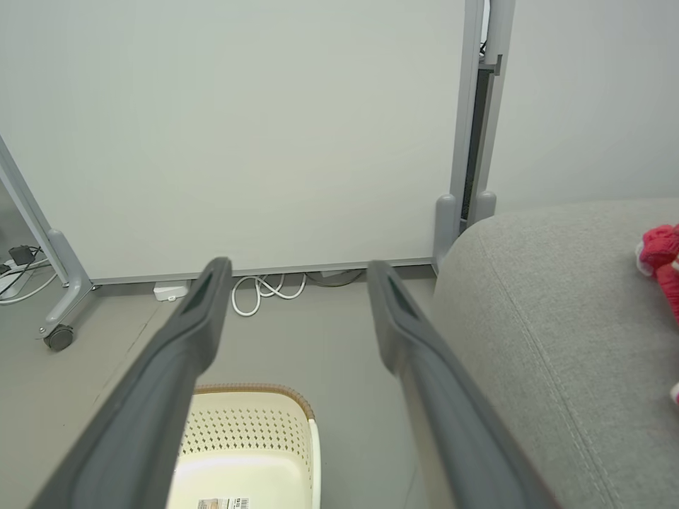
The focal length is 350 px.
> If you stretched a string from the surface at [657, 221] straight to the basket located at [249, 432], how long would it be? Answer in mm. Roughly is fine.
607 millimetres
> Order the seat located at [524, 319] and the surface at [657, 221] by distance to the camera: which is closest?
The seat located at [524, 319]
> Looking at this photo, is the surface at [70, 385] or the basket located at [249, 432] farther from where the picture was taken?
The surface at [70, 385]
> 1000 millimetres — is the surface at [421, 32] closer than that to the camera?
Yes
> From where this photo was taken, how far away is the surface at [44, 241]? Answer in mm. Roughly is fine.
940 millimetres
